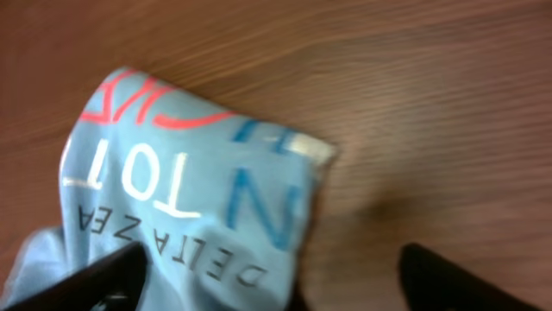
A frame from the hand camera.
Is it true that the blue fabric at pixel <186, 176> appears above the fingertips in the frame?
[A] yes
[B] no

A

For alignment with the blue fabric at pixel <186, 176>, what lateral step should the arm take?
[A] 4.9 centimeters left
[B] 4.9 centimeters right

A

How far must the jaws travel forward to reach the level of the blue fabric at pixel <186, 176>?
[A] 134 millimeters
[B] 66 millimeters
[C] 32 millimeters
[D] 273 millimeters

B

